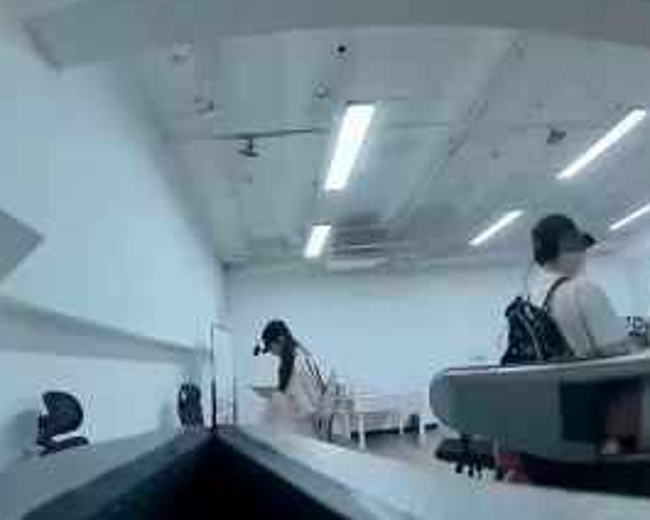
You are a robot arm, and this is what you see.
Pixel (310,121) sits 325 cm from the camera.
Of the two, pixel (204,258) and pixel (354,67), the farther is pixel (204,258).
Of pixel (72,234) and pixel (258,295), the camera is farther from pixel (258,295).
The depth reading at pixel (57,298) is 107 cm.
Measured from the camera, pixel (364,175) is 443 cm away.
